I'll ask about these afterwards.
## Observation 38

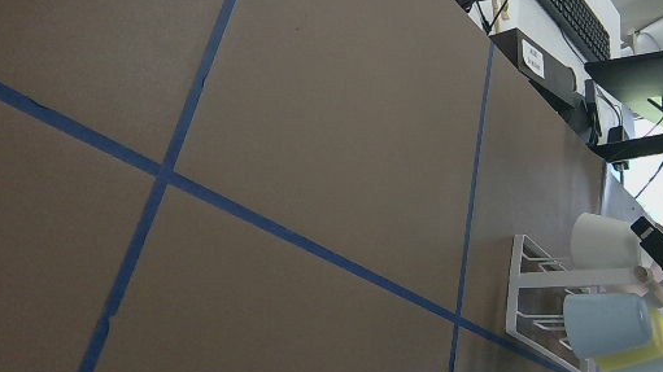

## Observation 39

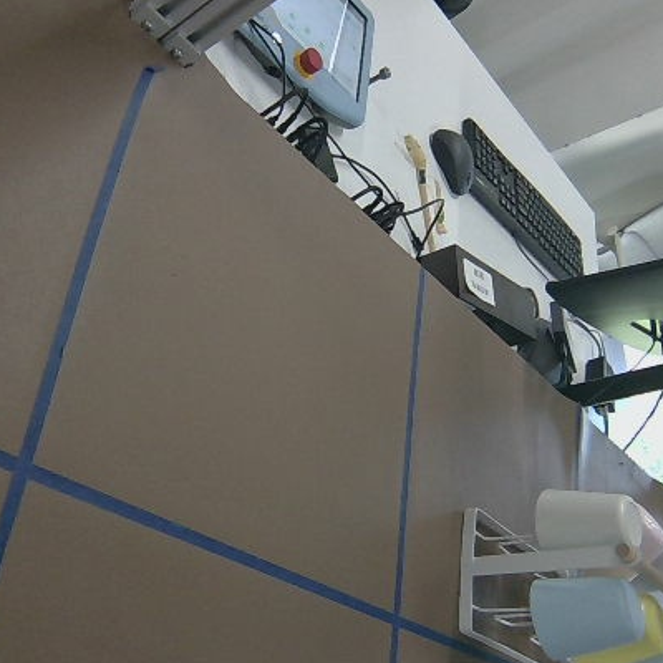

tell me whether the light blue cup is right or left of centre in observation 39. Right
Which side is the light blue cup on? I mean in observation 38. Right
